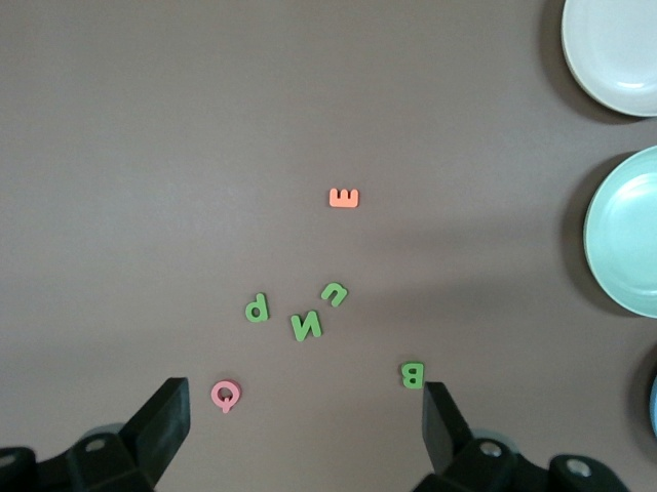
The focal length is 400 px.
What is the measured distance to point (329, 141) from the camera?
1.482 ft

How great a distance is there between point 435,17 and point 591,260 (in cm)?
32.6

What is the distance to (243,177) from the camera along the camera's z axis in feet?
1.486

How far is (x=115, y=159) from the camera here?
448 millimetres

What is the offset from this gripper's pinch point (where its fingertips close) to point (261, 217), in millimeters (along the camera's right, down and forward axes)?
(-70, -100, 293)

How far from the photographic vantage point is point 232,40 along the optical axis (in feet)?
1.445

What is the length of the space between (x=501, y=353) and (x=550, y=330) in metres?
0.065

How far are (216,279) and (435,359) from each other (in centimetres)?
27.7

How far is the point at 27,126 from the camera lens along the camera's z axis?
0.442 m

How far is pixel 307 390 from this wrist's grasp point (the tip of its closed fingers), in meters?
0.329

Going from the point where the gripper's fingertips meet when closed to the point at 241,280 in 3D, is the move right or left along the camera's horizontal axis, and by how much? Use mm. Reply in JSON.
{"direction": "left", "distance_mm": 94}

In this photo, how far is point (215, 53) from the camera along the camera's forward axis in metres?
0.441

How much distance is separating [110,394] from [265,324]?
0.668ft

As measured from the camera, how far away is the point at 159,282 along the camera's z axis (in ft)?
1.510

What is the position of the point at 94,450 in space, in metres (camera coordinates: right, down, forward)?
(-0.061, 0.052, 0.101)

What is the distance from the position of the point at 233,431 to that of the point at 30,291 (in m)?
0.288

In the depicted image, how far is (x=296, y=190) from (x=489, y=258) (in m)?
0.240

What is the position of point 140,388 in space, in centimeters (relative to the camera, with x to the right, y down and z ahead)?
(-22.8, 16.5, 47.0)

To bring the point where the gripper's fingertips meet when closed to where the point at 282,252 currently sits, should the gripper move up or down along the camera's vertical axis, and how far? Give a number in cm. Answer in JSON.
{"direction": "up", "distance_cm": 6.0}

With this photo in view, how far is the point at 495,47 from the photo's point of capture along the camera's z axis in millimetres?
448

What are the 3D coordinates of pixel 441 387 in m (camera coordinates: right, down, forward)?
(0.039, 0.048, 0.139)

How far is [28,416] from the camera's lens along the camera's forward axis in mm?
469
